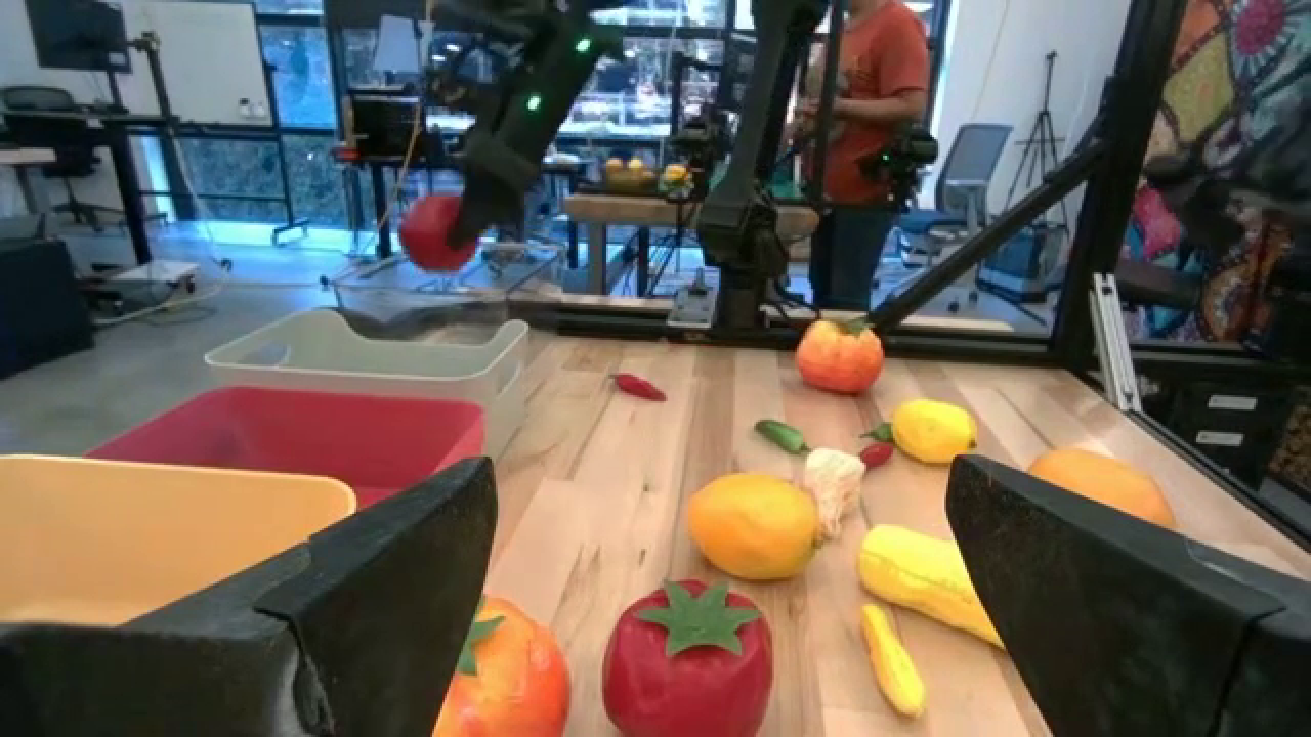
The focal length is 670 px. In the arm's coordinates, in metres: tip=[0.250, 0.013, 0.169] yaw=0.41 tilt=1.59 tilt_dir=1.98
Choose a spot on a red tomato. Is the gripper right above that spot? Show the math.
Red tomato: at (693, 695)
Going straight down, the gripper lands: below the picture
Offset right in the picture ~ 0.007 m
Offset up in the picture ~ 0.085 m
Picture right, in the arm's axes = (cos(yaw), sin(yaw)) = (cos(0.41), sin(0.41)) = (0.917, 0.399)
Picture up, in the arm's axes = (-sin(yaw), cos(yaw)) = (-0.399, 0.917)
Move = offset right * picture right + offset up * picture up = 0.007 * (0.917, 0.399) + 0.085 * (-0.399, 0.917) = (-0.027, 0.081) m
Goal = tip + move = (0.250, 0.013) + (-0.027, 0.081) = (0.223, 0.094) m
Length of the move = sqrt((-0.027)**2 + 0.081**2) = 0.085 m
Lined up (within 0.02 m)? 0.085 >= 0.02, so no
